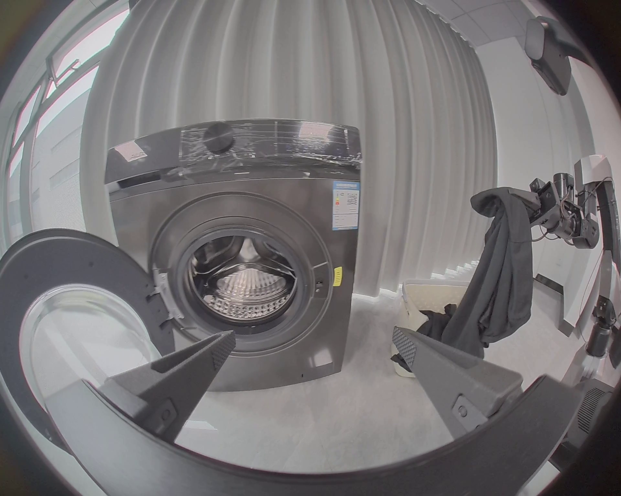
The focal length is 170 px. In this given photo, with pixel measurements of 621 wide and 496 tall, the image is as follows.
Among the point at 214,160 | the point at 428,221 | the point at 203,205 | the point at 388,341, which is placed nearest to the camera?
the point at 214,160

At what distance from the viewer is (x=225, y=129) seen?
0.806 ft

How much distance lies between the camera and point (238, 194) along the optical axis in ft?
1.00

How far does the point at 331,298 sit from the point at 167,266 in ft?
1.36

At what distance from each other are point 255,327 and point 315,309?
0.640ft

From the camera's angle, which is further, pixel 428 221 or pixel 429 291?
pixel 428 221

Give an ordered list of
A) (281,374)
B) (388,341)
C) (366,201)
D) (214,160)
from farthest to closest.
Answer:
(366,201) > (388,341) > (281,374) > (214,160)

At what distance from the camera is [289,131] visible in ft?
0.94

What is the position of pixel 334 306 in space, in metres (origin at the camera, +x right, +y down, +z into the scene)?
(0.066, 0.162, 0.449)

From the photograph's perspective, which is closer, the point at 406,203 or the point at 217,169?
the point at 217,169

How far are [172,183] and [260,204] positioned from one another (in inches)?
7.23

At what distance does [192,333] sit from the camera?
37.7 cm

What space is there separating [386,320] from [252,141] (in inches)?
40.40

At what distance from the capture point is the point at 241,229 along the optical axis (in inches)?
12.99

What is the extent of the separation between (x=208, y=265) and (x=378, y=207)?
902mm

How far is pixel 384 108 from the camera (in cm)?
69.8

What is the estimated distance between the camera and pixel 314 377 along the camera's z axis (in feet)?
1.78

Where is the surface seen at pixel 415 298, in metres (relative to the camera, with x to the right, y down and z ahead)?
(0.467, 0.224, 0.653)

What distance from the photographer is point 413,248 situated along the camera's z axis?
3.566 feet

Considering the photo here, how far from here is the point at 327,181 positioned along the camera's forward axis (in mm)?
337

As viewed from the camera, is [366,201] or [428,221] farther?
[428,221]

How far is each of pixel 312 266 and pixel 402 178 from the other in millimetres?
861

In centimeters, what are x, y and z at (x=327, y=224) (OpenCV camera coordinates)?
(3.7, -5.3, 36.8)
